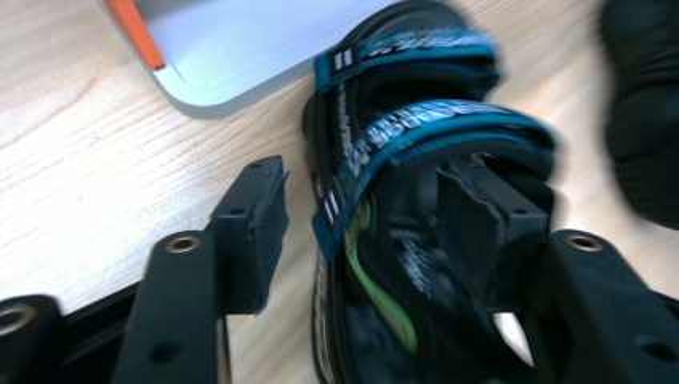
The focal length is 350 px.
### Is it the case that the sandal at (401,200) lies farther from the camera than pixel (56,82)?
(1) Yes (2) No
(2) No

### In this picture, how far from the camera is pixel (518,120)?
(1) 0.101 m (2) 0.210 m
(1) 0.101 m

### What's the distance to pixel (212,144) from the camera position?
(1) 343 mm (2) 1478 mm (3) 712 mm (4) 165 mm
(4) 165 mm

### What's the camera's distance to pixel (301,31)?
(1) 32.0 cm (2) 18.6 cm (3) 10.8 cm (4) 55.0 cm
(2) 18.6 cm

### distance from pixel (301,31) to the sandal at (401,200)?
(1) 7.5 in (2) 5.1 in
(2) 5.1 in

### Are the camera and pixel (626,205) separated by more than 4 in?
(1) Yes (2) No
(1) Yes

